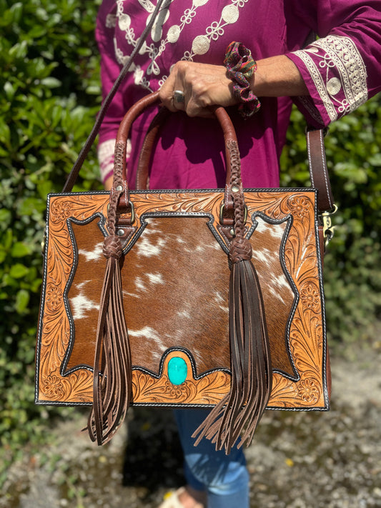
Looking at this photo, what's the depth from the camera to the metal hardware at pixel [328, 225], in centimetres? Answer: 87.3
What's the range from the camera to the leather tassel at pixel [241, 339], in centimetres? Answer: 81.4
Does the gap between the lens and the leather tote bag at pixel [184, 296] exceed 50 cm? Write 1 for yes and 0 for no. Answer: 1
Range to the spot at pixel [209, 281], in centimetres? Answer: 84.0
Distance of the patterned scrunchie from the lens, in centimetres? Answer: 80.4
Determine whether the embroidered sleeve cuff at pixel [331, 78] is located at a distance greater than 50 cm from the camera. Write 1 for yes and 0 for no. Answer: 1
